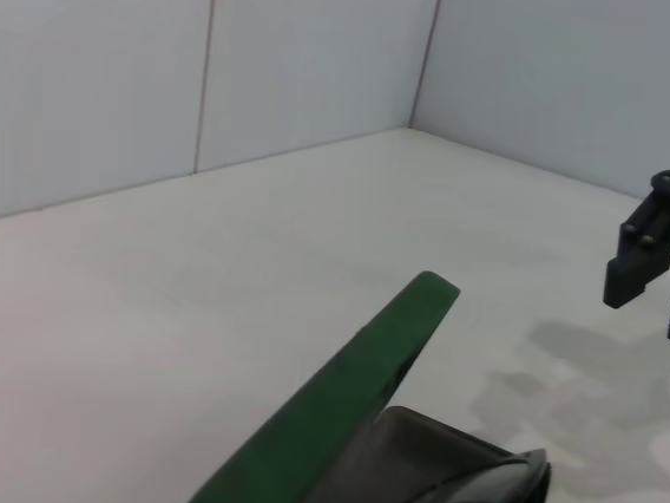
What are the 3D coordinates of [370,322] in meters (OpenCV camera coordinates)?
(0.011, 0.023, 0.226)

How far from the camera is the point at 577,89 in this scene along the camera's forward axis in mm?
786

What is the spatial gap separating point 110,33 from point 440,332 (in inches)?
10.71

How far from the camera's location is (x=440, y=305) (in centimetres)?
25.6

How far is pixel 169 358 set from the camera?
1.091 ft

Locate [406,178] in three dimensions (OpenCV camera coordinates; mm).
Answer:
(68, -69, 686)

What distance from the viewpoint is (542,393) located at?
0.367 meters

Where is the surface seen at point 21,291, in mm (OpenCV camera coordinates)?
(-156, 20, 362)

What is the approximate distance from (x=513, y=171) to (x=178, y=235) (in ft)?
1.485

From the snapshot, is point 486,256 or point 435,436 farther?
point 486,256

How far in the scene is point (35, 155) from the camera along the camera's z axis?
0.436 m

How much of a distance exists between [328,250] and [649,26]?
0.465 m

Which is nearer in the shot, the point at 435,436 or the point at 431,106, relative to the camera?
the point at 435,436

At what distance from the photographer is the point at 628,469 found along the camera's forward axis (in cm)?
32.1

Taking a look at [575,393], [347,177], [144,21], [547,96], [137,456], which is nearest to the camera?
[137,456]

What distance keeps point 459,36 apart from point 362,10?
0.593ft

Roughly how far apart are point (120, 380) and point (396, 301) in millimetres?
136

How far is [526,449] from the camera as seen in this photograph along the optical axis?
32.0 centimetres

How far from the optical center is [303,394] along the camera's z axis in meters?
0.185

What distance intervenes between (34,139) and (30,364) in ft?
0.571

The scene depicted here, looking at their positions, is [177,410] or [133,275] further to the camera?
[133,275]

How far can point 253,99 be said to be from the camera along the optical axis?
60.2 cm

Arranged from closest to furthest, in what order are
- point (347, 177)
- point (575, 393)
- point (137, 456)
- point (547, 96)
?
point (137, 456)
point (575, 393)
point (347, 177)
point (547, 96)
